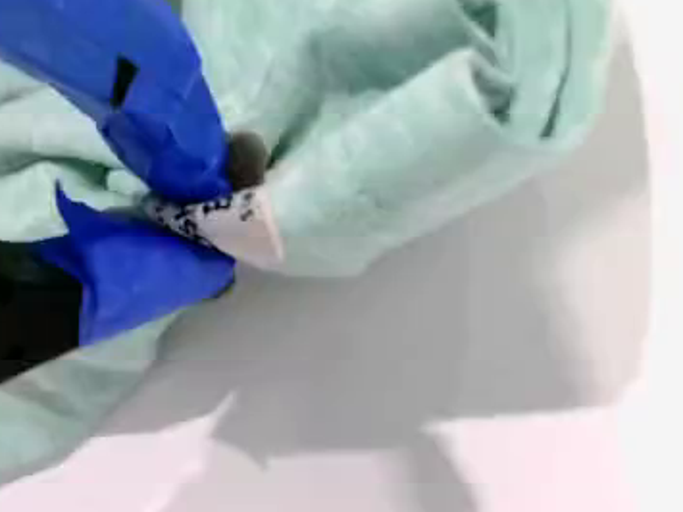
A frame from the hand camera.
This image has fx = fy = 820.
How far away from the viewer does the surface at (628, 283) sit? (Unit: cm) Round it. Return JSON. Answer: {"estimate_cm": 14}
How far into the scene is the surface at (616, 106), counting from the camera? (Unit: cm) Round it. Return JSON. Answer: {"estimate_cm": 16}
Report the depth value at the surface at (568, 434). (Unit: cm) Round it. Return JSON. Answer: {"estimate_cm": 13}
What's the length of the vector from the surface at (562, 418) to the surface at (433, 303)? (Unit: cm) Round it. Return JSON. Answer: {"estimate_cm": 3}
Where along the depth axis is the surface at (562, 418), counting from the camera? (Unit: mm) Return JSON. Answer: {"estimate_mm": 136}
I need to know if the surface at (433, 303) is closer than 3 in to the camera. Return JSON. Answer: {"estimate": false}
